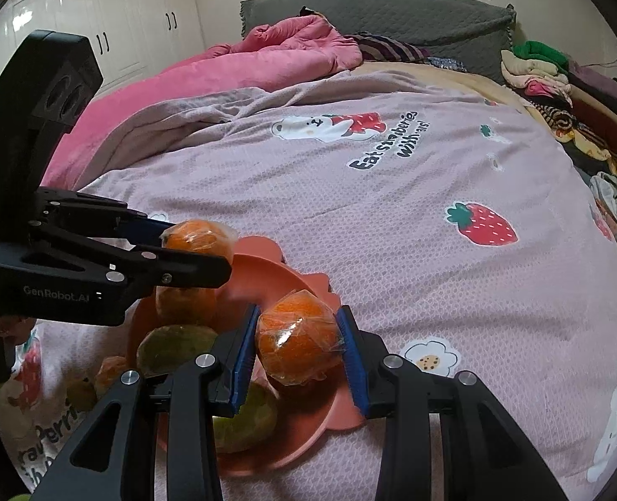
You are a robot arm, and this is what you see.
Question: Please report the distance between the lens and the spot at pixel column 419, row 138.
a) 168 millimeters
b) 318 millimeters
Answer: b

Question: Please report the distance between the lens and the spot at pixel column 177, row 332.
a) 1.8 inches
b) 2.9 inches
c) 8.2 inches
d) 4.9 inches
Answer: d

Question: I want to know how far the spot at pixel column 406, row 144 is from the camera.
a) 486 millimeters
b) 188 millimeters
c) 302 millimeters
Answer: c

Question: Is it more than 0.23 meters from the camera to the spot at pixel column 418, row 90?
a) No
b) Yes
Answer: b

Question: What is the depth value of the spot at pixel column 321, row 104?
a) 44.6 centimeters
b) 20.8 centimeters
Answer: a

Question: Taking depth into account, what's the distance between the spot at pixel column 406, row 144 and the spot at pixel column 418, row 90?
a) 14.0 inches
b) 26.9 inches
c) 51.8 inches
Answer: a

